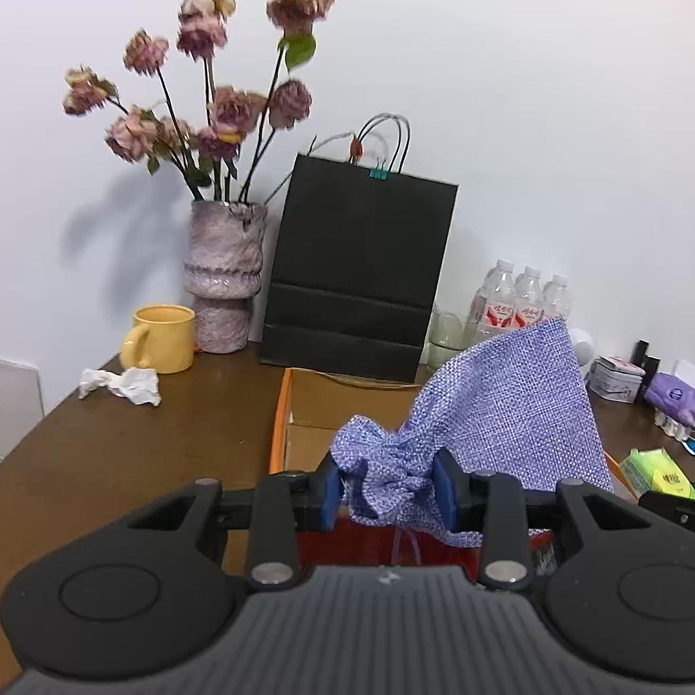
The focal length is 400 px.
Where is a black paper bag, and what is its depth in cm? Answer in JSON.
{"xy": [361, 278], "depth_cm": 59.3}
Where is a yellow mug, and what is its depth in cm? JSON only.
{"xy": [160, 338], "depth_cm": 47.7}
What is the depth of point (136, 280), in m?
0.641
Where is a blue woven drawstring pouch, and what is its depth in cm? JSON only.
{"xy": [505, 412], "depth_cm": 15.6}
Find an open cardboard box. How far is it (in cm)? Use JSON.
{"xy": [307, 407], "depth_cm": 44.8}
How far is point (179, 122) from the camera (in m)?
0.460
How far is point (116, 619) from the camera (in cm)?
3.9
